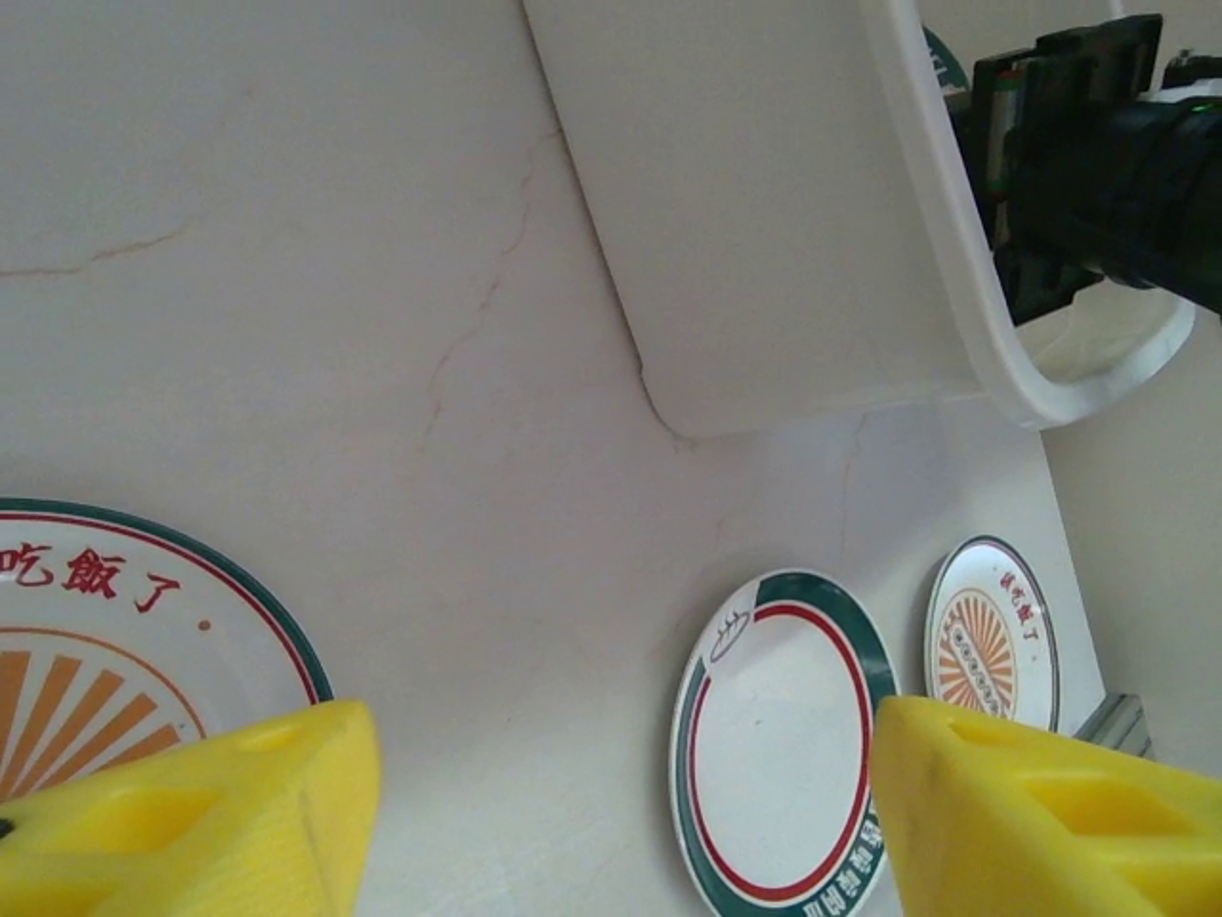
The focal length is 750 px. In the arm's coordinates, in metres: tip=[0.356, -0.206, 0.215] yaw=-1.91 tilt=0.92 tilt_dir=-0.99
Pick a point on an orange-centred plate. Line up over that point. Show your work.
Orange-centred plate: pixel (96, 650)
Spot straight below the gripper: (258, 682)
Offset right in the picture ~ -0.044 m
Offset up in the picture ~ 0.010 m
Picture right, in the arm's axes = (cos(yaw), sin(yaw)) = (cos(-1.91), sin(-1.91)) = (-0.333, -0.943)
Picture up, in the arm's axes = (-sin(yaw), cos(yaw)) = (0.943, -0.333)
Move = offset right * picture right + offset up * picture up = -0.044 * (-0.333, -0.943) + 0.010 * (0.943, -0.333) = (0.024, 0.038) m
Target = tip + move = (0.356, -0.206) + (0.024, 0.038) = (0.380, -0.168) m
Length of the move = sqrt(0.024**2 + 0.038**2) = 0.045 m
Lined up already (within 0.02 m)? 0.045 >= 0.02, so no
